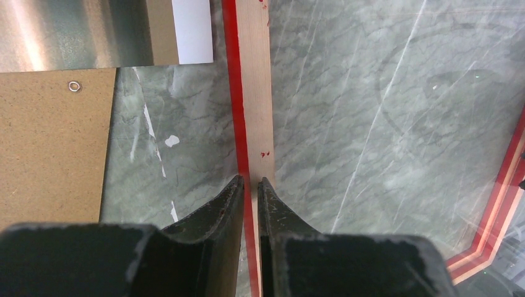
Horizontal alignment with the backing board at (49, 142) requires moving which way, left or right?
Left
